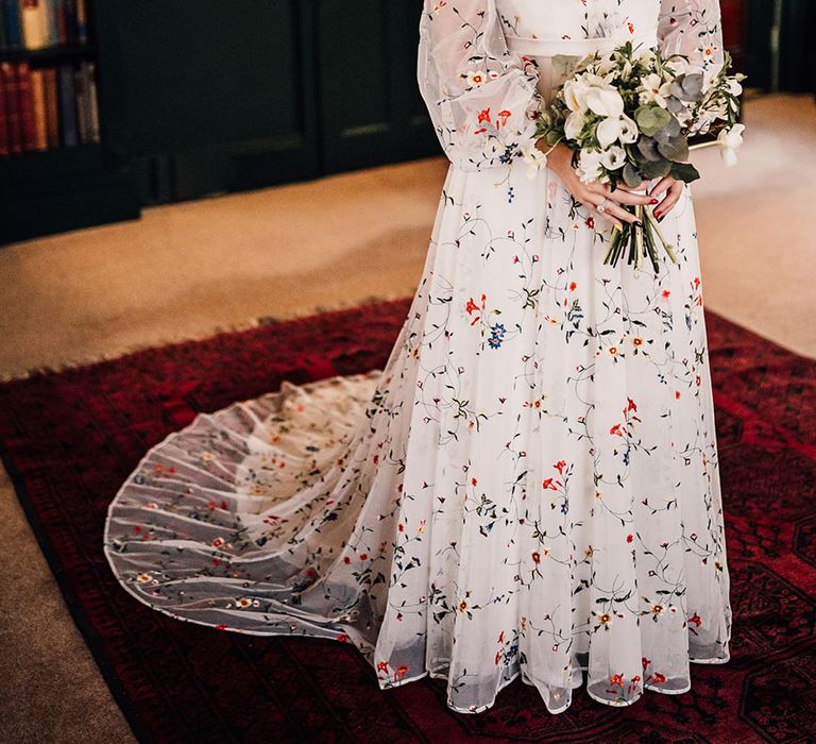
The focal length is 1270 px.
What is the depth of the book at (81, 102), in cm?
489.1
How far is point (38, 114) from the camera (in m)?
4.809
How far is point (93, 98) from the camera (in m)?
4.914
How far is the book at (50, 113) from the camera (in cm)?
483.6
